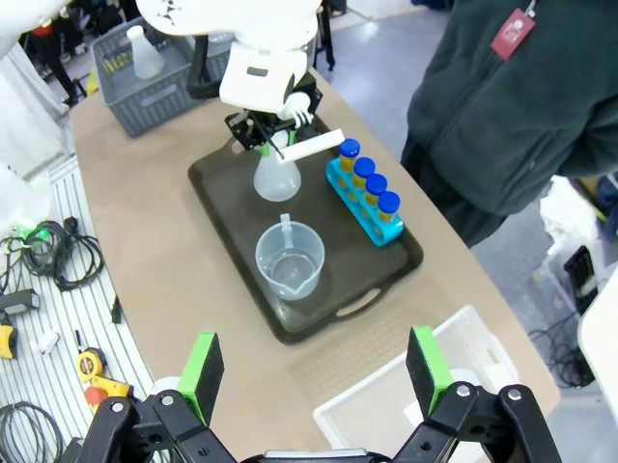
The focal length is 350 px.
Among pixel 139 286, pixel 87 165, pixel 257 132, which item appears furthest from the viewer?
pixel 87 165

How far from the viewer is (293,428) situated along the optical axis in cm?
49.7

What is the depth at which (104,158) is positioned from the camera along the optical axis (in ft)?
2.247

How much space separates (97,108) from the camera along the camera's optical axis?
747 mm

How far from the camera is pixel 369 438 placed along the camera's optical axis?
0.489 metres

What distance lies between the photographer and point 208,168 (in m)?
0.662

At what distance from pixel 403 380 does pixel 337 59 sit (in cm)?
209.3

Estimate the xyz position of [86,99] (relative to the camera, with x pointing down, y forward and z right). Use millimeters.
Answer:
(-377, 763, -605)

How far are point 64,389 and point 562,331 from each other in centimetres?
199.2

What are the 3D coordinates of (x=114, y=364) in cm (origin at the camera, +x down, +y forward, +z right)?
(27.4, 65.1, -42.7)

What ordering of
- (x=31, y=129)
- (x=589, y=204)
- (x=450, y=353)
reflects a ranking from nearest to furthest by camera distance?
(x=450, y=353)
(x=31, y=129)
(x=589, y=204)

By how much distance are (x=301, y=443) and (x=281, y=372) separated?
0.396ft

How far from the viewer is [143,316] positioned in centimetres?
56.0

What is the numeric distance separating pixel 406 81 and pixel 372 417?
2053 millimetres

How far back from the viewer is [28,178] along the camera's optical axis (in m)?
1.628

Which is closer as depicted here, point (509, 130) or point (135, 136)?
point (509, 130)

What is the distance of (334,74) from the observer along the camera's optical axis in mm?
2017

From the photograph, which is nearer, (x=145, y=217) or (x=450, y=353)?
(x=450, y=353)

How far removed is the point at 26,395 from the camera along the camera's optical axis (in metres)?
0.595

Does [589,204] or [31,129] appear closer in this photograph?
[31,129]

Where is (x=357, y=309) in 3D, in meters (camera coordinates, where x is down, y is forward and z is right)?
(0.109, 0.530, 0.074)

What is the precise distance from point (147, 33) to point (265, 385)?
2.936 ft

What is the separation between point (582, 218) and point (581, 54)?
5.617ft
